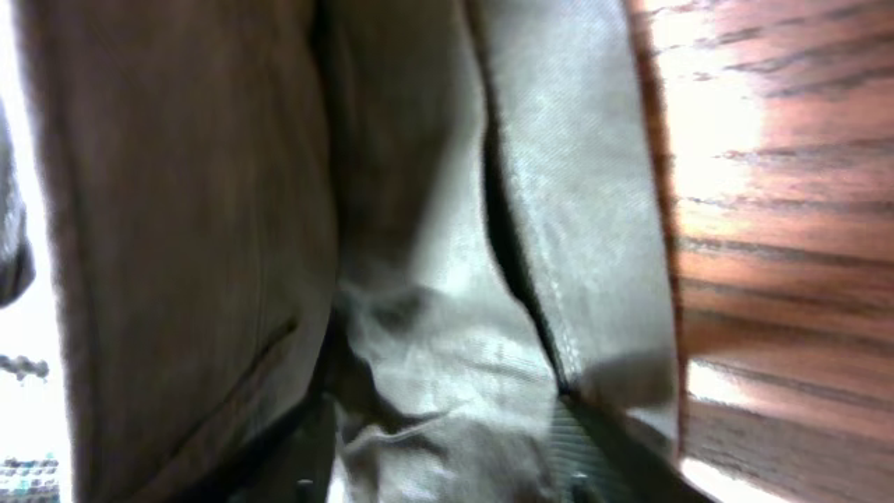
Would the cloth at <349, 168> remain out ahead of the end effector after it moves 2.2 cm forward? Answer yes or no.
yes
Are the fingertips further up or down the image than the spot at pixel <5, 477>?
up
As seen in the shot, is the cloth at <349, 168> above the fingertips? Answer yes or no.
yes
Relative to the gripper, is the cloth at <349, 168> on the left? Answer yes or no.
yes
